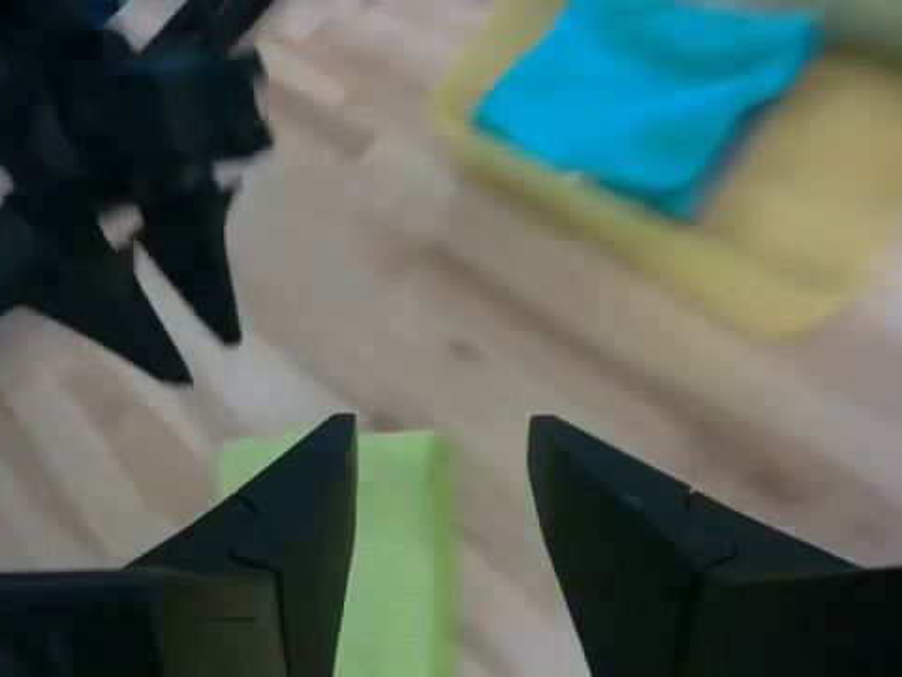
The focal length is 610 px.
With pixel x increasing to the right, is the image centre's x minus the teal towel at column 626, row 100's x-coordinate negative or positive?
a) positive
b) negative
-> b
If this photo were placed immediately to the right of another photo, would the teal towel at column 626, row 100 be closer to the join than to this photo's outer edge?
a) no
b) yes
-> a
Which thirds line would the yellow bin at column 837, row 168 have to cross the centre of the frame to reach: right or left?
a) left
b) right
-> a
